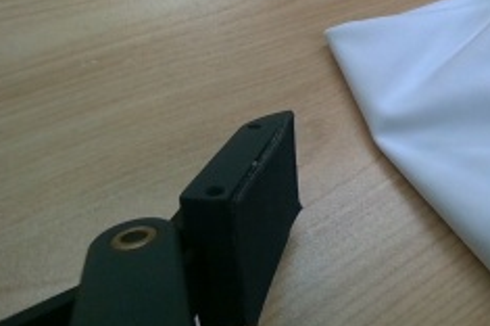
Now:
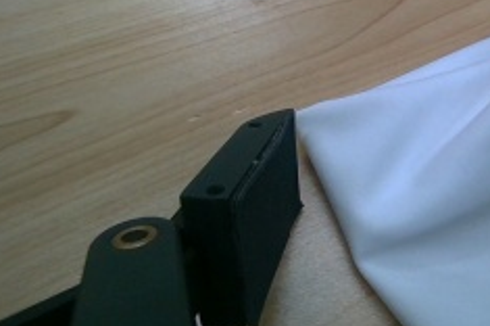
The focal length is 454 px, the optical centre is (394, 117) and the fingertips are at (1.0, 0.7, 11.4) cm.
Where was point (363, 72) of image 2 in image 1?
[253, 30]
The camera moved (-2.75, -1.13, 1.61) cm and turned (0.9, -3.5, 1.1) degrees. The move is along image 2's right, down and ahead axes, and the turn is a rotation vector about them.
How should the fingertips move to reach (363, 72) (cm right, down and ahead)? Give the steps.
In image 1: (253, 30)
Lens distortion: small
Corrected for the turn = (253, 30) rotated by (-0.9, 3.5, -1.1) degrees = (282, 41)
Disparity in x = 282 - 363 = -81 px
Pixels from centre = 282 - 394 = -112 px
Depth = (focal length * move right - pixels from centre * move ahead) / disparity = (454 * (-2.75) - (-112) * 1.61) / (-81) = (-1248.5 - (-180.32)) / (-81) = -1068.18 / (-81) = 13.2 cm
Right of the camera = (x - centre x) * depth / focal length = (363 - 394) * 13.2 / 454 = -0.9 cm
Down from the camera = (y - centre y) * depth / focal length = (72 - 117) * 13.2 / 454 = -1.3 cm
Offset = (right, down, depth) - fingertips = (-0.9, -1.3, 13.2) - (1.0, 0.7, 11.4) = (-1.9, -2.0, 1.8) cm
Between the fingers? no
